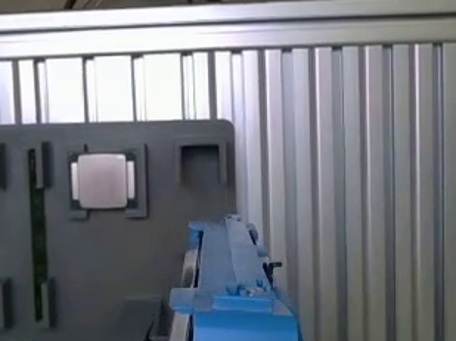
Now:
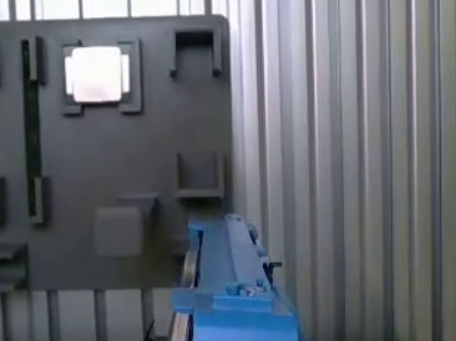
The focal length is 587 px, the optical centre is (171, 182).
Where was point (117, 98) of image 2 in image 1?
[123, 204]
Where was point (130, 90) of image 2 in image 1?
[136, 196]
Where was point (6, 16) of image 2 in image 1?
[12, 120]
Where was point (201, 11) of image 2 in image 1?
[206, 115]
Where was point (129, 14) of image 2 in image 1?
[134, 118]
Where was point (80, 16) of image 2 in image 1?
[85, 120]
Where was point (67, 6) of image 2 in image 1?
[72, 110]
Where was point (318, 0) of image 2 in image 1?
[322, 104]
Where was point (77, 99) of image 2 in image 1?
[83, 205]
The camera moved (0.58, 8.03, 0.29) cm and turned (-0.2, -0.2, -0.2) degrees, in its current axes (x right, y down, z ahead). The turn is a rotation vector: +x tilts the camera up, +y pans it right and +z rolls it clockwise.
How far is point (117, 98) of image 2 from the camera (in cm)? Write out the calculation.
Match in image 1: (123, 204)
Lens distortion: small
Corrected for the turn = (123, 204) rotated by (0.2, 0.2, 0.2) degrees = (125, 202)
Parallax in y = 202 - 98 = 104 px
Pixels from centre = 202 - 182 = 20 px
Depth = (focal length * move down - pixels from centre * move ahead) / parallax = (587 * 8.03 - 20 * 0.29) / 104 = (4713.61 - 5.8) / 104 = 4707.81 / 104 = 45.3 cm
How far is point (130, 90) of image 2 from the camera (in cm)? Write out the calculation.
Match in image 1: (136, 196)
Lens distortion: small
Corrected for the turn = (136, 196) rotated by (0.2, 0.2, 0.2) degrees = (138, 194)
Parallax in y = 194 - 90 = 104 px
Pixels from centre = 194 - 182 = 12 px
Depth = (focal length * move down - pixels from centre * move ahead) / parallax = (587 * 8.03 - 12 * 0.29) / 104 = (4713.61 - 3.48) / 104 = 4710.13 / 104 = 45.3 cm
